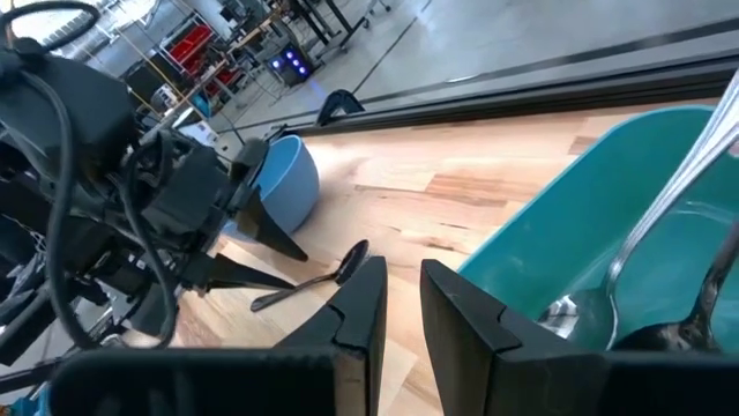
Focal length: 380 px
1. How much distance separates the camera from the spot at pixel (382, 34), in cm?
415.5 cm
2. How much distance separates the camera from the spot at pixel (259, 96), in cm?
561.9 cm
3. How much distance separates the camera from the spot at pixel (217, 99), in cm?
531.4 cm
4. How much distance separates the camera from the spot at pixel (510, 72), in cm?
207.8 cm
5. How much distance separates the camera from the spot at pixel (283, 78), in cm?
497.6 cm
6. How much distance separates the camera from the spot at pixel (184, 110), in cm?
513.1 cm
